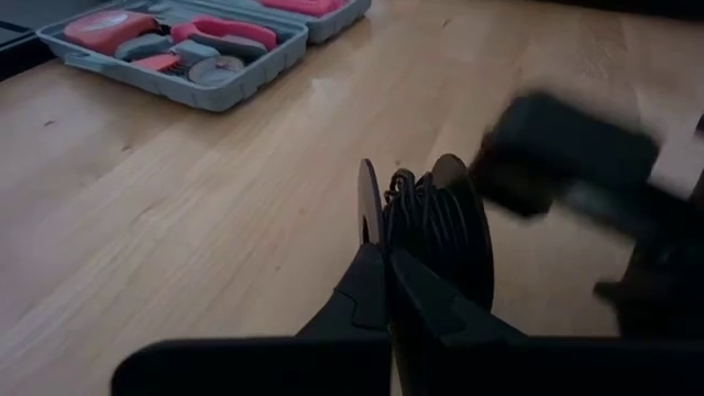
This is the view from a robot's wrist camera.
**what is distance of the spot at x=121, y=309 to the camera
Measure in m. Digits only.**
0.15

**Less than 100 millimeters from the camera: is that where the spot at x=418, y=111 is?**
no

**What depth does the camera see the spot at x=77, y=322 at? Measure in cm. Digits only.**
15

